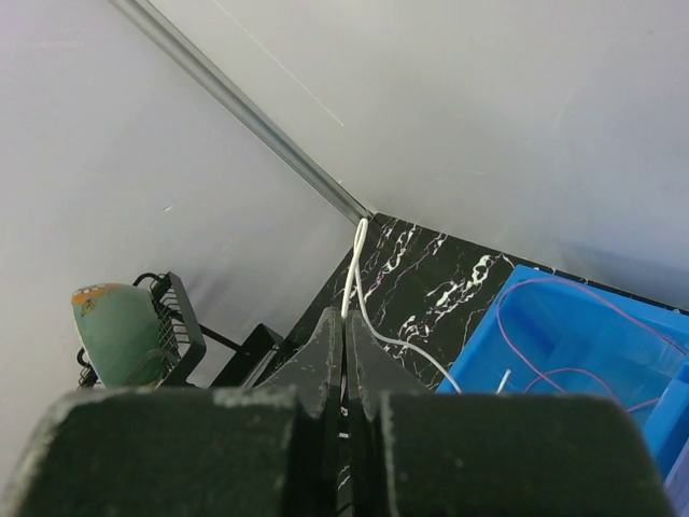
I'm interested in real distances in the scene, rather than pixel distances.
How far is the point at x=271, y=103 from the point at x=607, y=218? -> 44.7 cm
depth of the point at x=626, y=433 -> 3.2 cm
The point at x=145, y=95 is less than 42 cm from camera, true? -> no
